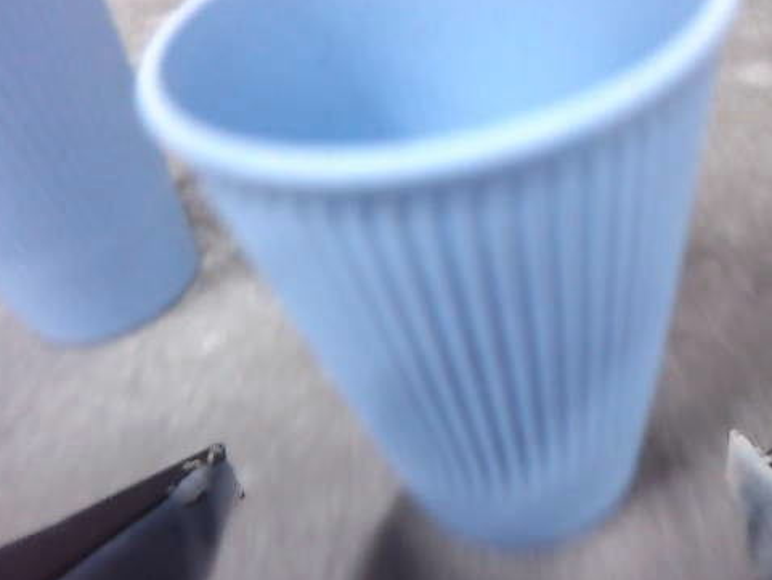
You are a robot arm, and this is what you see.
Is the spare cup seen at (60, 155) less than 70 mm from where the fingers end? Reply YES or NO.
NO
